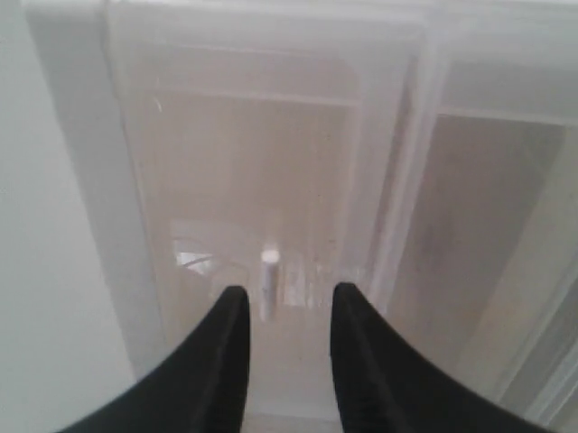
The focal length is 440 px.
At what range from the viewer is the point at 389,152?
0.392ft

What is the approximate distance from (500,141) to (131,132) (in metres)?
0.10

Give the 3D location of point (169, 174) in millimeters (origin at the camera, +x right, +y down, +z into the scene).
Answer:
(-33, -7, 126)

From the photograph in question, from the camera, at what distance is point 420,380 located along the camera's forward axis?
0.07 metres

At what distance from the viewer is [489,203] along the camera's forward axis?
0.13m

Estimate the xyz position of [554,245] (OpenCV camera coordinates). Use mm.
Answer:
(79, 14, 134)

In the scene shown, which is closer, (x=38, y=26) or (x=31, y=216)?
(x=38, y=26)

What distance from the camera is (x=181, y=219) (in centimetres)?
13.6

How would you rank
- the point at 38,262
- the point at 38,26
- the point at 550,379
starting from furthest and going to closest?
the point at 550,379 > the point at 38,262 > the point at 38,26

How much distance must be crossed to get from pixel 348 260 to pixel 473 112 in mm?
58

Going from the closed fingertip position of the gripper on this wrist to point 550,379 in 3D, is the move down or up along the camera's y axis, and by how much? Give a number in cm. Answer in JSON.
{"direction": "down", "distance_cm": 3.8}

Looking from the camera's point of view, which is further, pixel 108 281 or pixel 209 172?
pixel 108 281

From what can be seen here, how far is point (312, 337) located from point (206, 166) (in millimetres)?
85

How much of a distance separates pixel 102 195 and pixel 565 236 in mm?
134

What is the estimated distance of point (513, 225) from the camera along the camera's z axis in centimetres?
13.0

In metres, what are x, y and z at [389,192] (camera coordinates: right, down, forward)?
(0.029, -0.002, 0.126)

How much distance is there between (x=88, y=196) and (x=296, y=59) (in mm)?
71

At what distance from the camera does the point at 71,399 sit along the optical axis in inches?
7.81

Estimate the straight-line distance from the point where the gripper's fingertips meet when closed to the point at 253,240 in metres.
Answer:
0.03

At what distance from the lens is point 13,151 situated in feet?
0.40

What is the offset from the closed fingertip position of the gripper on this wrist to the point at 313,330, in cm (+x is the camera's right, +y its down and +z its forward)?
(1.1, 1.9, 4.9)

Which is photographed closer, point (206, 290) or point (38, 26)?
point (38, 26)

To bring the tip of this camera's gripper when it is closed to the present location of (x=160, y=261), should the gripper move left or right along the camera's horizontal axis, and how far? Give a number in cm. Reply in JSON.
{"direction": "left", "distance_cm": 4.0}

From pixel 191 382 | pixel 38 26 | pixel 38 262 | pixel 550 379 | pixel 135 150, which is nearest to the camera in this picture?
pixel 191 382

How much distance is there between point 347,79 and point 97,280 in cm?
10.5

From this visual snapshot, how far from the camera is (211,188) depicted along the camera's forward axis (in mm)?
130

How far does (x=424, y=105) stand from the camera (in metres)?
0.11
